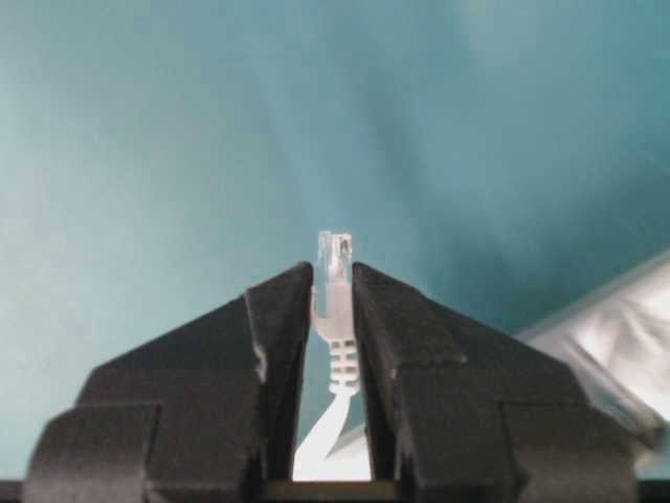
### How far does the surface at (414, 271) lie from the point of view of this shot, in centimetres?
20.3cm

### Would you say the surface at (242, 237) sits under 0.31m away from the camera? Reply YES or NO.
YES

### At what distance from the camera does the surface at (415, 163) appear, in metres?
0.202m

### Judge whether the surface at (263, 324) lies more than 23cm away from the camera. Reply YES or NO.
NO

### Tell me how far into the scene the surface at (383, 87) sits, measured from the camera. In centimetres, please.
20.2cm

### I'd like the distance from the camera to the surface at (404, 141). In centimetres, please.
20.2cm

